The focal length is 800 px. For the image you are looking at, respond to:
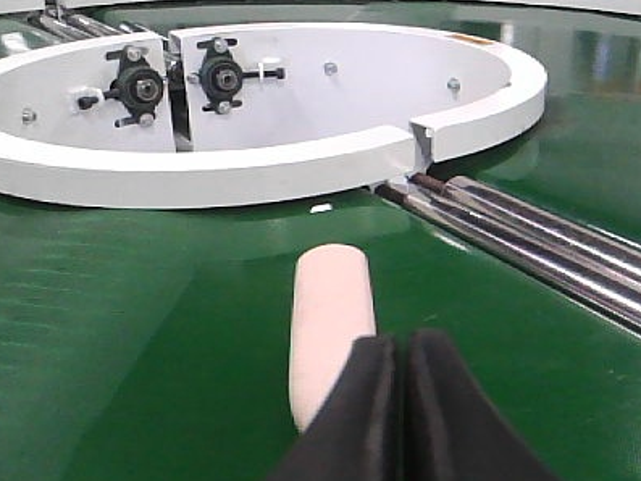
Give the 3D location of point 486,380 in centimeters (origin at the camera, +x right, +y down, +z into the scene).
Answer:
(8.7, 7.3, 41.4)

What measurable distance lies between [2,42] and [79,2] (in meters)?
0.33

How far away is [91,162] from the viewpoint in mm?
627

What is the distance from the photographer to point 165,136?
3.617 feet

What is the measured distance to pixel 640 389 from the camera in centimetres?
40.1

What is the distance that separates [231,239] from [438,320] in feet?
0.58

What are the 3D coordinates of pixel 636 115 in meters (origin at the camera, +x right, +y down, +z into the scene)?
(0.343, -0.135, 0.835)

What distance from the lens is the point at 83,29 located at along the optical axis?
1343mm

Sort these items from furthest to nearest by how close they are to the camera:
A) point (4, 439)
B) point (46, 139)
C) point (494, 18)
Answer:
point (494, 18) → point (46, 139) → point (4, 439)

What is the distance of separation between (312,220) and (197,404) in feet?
0.73

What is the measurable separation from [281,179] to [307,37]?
0.56m

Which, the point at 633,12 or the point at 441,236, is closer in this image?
the point at 441,236

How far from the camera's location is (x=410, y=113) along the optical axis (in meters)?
1.09

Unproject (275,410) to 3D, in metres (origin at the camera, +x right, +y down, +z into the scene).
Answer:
(-0.021, 0.084, 0.404)

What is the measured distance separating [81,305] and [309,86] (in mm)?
698

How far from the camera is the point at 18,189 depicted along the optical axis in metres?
0.65

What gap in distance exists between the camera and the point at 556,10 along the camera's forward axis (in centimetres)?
145.6

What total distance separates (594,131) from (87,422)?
22.82 inches

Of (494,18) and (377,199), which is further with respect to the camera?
(494,18)

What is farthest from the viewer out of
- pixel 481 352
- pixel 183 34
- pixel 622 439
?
pixel 183 34

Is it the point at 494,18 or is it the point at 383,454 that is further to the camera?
the point at 494,18

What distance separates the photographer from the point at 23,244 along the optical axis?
1.926 feet

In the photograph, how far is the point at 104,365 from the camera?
1.464 ft
